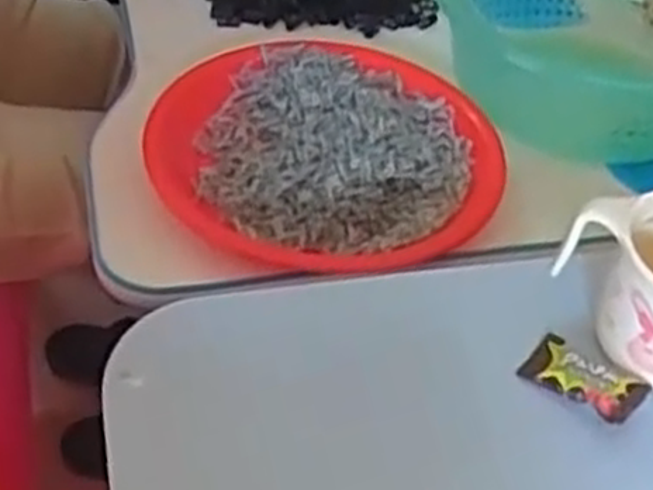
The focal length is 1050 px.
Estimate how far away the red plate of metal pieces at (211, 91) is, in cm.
68.9
